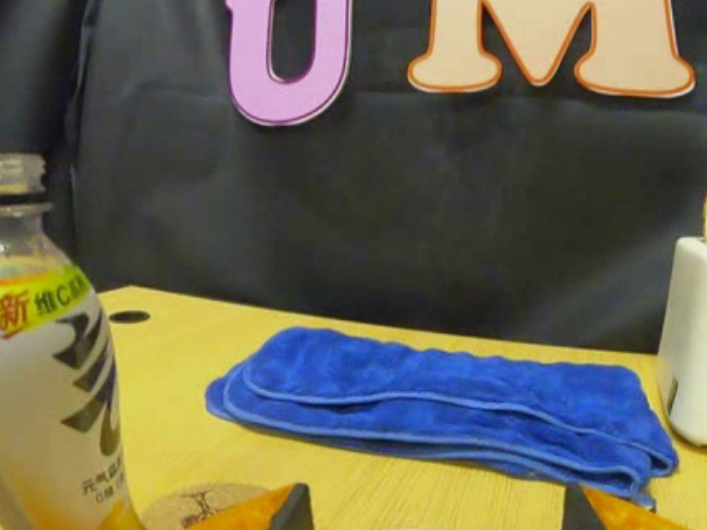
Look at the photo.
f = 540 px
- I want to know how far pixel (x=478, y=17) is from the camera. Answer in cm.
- approx. 66.2 cm
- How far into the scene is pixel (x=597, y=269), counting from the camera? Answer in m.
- approx. 0.654 m
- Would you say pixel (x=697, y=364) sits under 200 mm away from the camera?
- no
